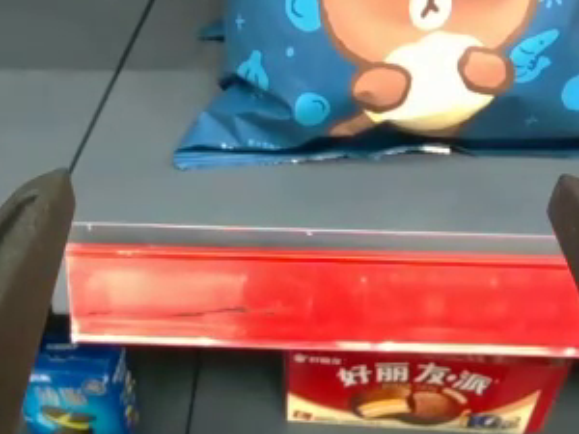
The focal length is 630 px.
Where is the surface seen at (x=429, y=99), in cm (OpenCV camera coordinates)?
(5.5, -4.7, 25.2)

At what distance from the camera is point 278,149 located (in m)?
0.280

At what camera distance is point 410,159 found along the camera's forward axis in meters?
0.281

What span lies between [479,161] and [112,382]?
348mm

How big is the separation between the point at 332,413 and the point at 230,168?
1.164 feet

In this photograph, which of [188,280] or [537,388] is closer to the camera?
[188,280]

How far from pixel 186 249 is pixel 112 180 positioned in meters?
0.056

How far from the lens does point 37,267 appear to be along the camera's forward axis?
0.104 m

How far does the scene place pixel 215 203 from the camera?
0.257 m

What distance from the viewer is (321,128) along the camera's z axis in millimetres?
260

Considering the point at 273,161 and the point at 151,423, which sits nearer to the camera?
the point at 273,161

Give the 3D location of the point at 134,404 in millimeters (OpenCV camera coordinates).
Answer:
(-136, 164, 550)

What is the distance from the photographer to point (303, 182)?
26.7 centimetres

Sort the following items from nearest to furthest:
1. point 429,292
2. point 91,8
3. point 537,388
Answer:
point 429,292
point 91,8
point 537,388

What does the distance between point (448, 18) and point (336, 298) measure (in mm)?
115

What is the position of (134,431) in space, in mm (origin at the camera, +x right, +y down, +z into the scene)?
(-135, 187, 547)

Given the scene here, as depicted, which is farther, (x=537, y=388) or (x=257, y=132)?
(x=537, y=388)

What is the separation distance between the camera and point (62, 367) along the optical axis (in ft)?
1.600

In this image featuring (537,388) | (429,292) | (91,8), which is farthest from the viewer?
(537,388)

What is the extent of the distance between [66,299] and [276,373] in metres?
0.380

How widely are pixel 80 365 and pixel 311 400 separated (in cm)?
19.9

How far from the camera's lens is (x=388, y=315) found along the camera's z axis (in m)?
0.246

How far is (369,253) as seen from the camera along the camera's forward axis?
0.792 ft
